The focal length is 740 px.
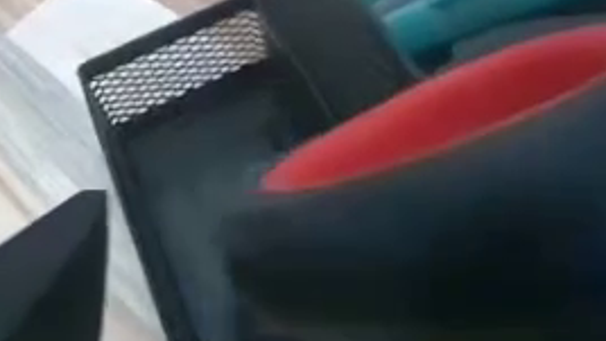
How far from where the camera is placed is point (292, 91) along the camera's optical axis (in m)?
0.21

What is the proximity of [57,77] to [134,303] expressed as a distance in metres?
0.09

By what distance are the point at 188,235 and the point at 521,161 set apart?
5.95 inches

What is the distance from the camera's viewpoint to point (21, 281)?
7.3 centimetres

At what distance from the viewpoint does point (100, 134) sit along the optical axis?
0.685 ft

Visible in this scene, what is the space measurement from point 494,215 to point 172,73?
0.566 ft

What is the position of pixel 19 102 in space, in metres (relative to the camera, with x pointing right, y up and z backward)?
(-0.094, 0.022, -0.231)

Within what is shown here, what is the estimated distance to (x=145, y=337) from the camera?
19.1 centimetres

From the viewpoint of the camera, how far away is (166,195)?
20.7cm

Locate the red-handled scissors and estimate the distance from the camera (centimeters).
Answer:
(516, 138), 5.9 centimeters

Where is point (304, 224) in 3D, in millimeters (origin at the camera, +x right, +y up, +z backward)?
(0, -4, -64)

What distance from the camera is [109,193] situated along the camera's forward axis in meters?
0.21

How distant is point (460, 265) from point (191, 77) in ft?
0.57

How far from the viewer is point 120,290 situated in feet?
0.65

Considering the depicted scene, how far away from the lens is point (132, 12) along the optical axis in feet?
0.80
